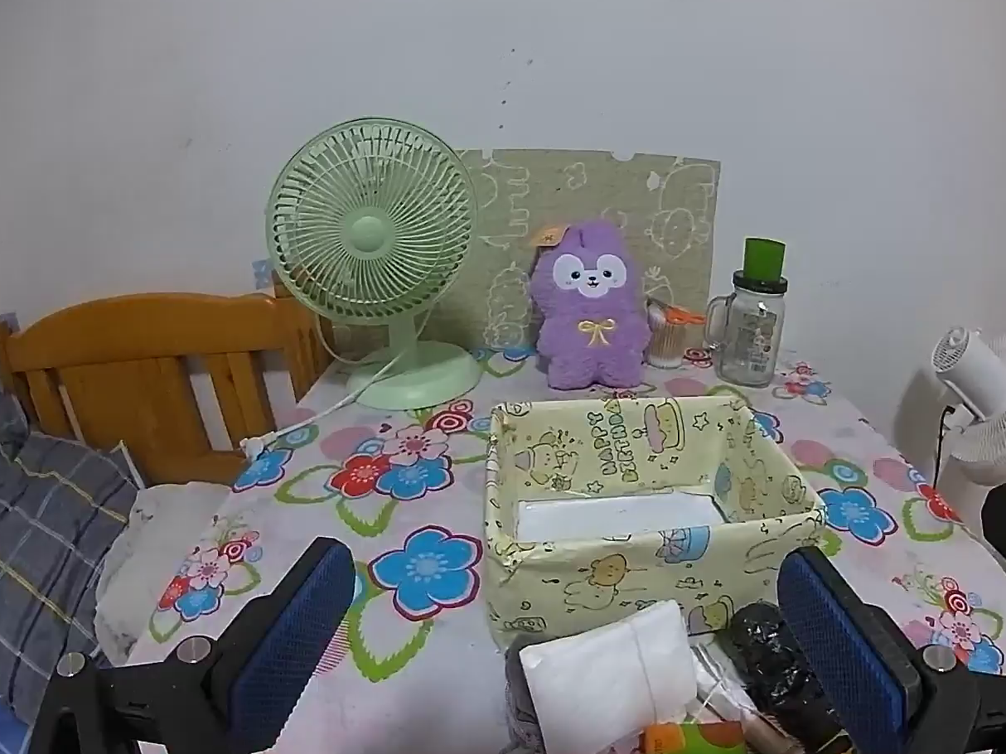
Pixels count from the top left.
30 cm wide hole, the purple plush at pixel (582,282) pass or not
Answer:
Yep
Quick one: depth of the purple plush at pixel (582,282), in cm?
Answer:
60.7
